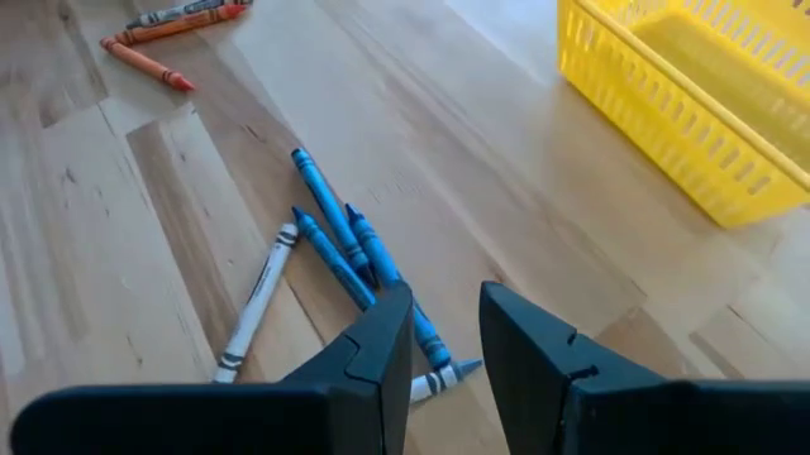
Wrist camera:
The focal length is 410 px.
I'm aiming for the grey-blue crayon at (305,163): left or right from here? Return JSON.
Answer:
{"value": "left"}
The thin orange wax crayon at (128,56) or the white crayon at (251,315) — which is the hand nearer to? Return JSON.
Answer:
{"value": "white crayon"}
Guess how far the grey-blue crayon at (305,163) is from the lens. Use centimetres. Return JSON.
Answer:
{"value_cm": 22.0}
